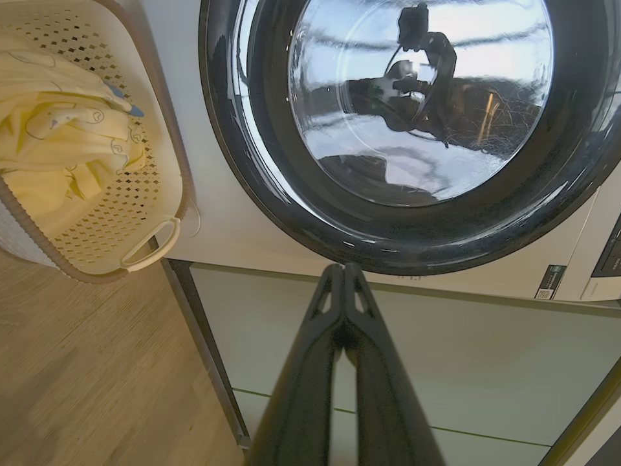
The 3D distance between the spot at pixel (5, 322) and the spot at pixel (426, 339) comes to 61.0 cm.
The 3D distance between the spot at pixel (287, 227) and the spot at pixel (149, 139) comes to 24.3 cm.
The 3D distance between the spot at pixel (130, 206) and the spot at pixel (499, 373) comes to 67.5 cm.
Relative to the camera, the spot at pixel (130, 206) sits at a depth of 49.8 cm.
From the viewpoint of this photo, the spot at pixel (499, 373) is 53.4 cm away.
